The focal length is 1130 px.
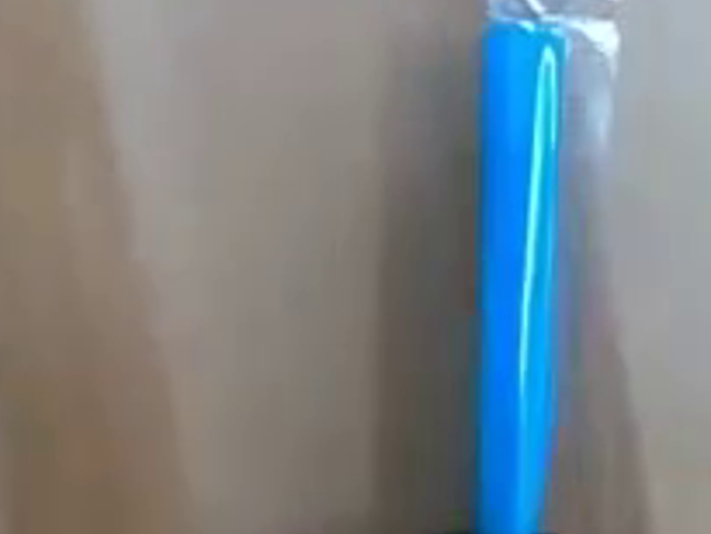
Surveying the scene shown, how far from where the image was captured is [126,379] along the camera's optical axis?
0.349 feet

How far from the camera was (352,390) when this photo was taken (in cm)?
10.5

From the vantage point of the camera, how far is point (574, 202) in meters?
0.10

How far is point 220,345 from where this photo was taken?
106 millimetres

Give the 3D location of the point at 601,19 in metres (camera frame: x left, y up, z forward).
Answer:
(-0.023, 0.022, 0.104)

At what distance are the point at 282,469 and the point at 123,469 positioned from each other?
15mm

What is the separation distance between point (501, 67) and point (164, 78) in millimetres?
31

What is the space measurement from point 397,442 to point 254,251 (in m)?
0.02

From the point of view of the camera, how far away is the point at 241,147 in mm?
106

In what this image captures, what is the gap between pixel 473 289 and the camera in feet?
0.34

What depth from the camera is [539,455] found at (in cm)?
9.9

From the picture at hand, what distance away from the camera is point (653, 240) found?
4.09 inches

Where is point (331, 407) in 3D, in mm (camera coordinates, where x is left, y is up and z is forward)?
(2, -13, 105)

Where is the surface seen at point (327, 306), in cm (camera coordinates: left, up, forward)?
(0.2, -0.4, 10.5)

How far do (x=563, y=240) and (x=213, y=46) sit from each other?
0.121 ft

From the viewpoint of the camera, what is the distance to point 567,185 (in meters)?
0.10

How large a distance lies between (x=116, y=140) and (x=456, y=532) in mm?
48

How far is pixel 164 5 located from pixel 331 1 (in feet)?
0.05
